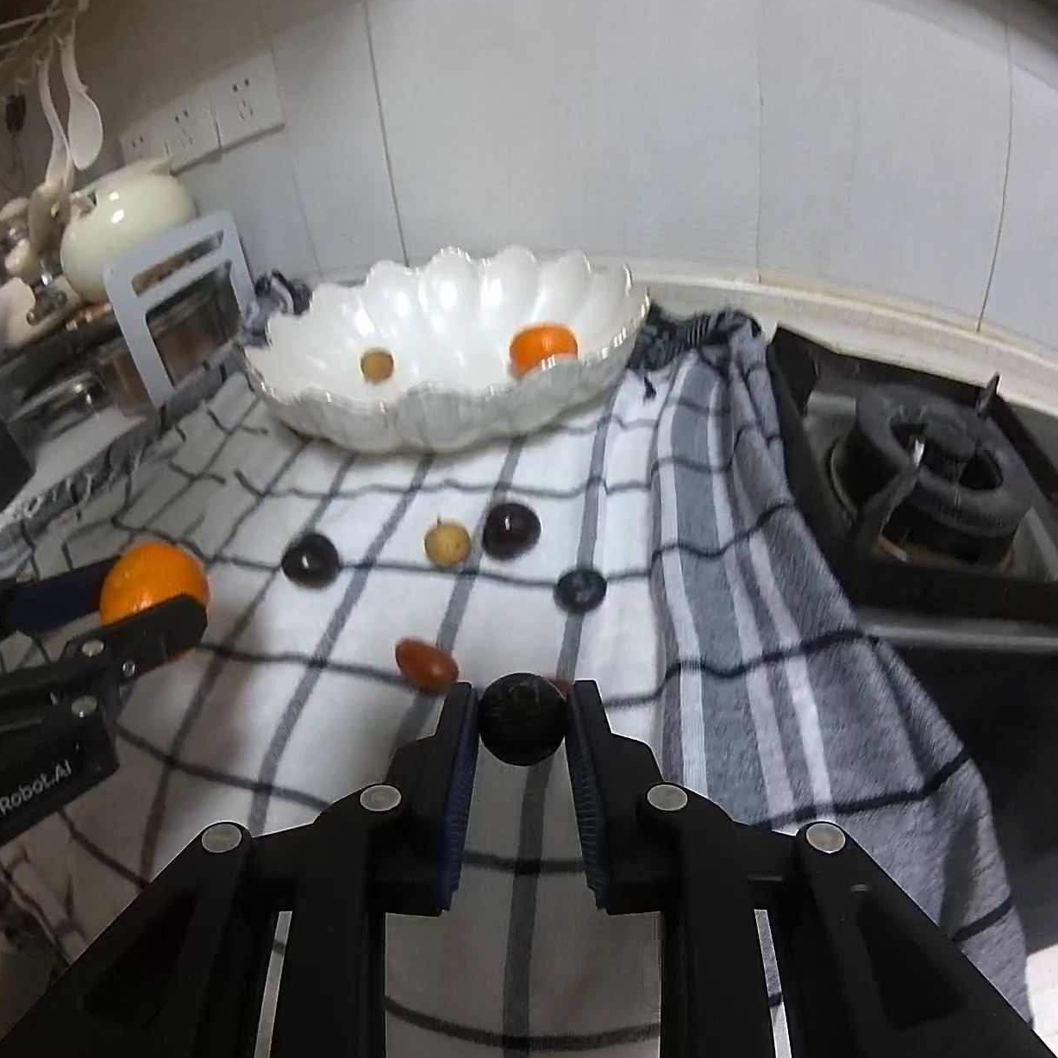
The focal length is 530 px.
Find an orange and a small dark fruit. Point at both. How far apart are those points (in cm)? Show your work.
Orange: at (156, 572), depth ≈ 14.8 cm
Small dark fruit: at (520, 709), depth ≈ 12.0 cm
Difference in the image plane ≈ 12.6 cm
Depth difference = 14.8 - 12.0 = 2.8 cm
Straight-line distance = √(difference in the image plane² + depth difference²) = √(12.6² + 2.8²) = 12.9 cm
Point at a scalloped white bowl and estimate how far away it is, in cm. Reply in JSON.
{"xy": [448, 316], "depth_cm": 43.5}
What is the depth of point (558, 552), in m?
0.255
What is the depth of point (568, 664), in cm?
21.2
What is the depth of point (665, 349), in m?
0.371
